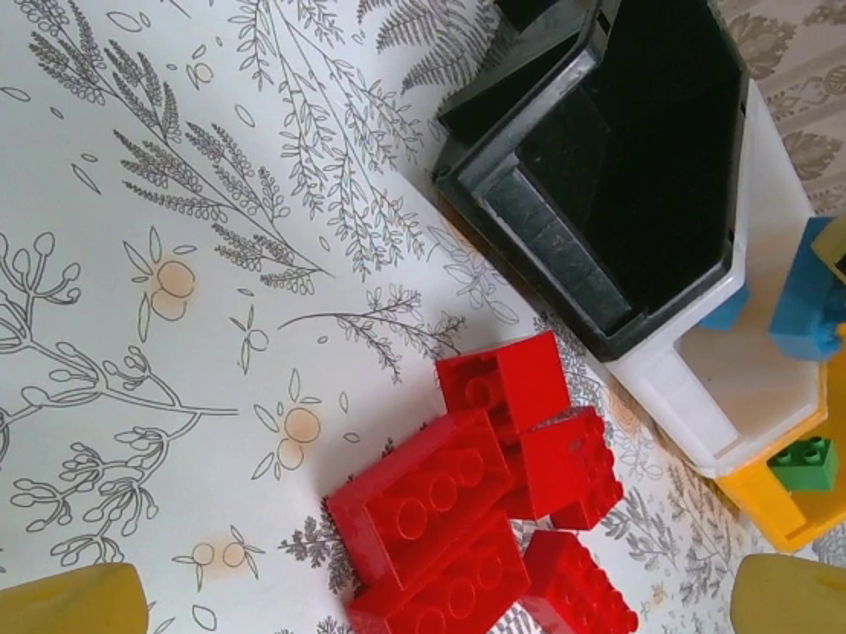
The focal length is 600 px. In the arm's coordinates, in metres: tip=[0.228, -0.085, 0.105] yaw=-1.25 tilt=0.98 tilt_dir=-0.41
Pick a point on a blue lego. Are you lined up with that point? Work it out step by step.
Blue lego: pixel (810, 313)
Spot straight below the gripper: (190, 550)
Gap right in the image: about 0.221 m
Gap up in the image: about 0.089 m
Image right, in the arm's axes = (cos(yaw), sin(yaw)) = (cos(-1.25), sin(-1.25)) = (0.315, -0.949)
Image up, in the arm's axes = (-sin(yaw), cos(yaw)) = (0.949, 0.315)
Move = gap right * image right + gap up * image up = 0.221 * (0.315, -0.949) + 0.089 * (0.949, 0.315) = (0.154, -0.182) m
Goal = tip + move = (0.228, -0.085) + (0.154, -0.182) = (0.382, -0.267) m
Length of the move = sqrt(0.154^2 + (-0.182)^2) = 0.238 m
Lined up (within 0.02 m)? 0.238 >= 0.02, so no
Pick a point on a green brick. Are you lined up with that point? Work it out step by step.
Green brick: pixel (807, 466)
Spot straight below the gripper: (190, 550)
Gap right in the image: about 0.354 m
Gap up in the image: about 0.028 m
Image right, in the arm's axes = (cos(yaw), sin(yaw)) = (cos(-1.25), sin(-1.25)) = (0.315, -0.949)
Image up, in the arm's axes = (-sin(yaw), cos(yaw)) = (0.949, 0.315)
Move = gap right * image right + gap up * image up = 0.354 * (0.315, -0.949) + 0.028 * (0.949, 0.315) = (0.138, -0.327) m
Goal = tip + move = (0.228, -0.085) + (0.138, -0.327) = (0.366, -0.412) m
Length of the move = sqrt(0.138^2 + (-0.327)^2) = 0.355 m
Lined up (within 0.02 m)? 0.355 >= 0.02, so no
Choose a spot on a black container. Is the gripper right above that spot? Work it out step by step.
Black container: pixel (590, 159)
Spot straight below the gripper: (190, 550)
Gap right in the image: about 0.211 m
Gap up in the image: about 0.200 m
Image right, in the arm's axes = (cos(yaw), sin(yaw)) = (cos(-1.25), sin(-1.25)) = (0.315, -0.949)
Image up, in the arm's axes = (-sin(yaw), cos(yaw)) = (0.949, 0.315)
Move = gap right * image right + gap up * image up = 0.211 * (0.315, -0.949) + 0.200 * (0.949, 0.315) = (0.256, -0.137) m
Goal = tip + move = (0.228, -0.085) + (0.256, -0.137) = (0.484, -0.222) m
Length of the move = sqrt(0.256^2 + (-0.137)^2) = 0.290 m
Lined up (within 0.02 m)? 0.290 >= 0.02, so no
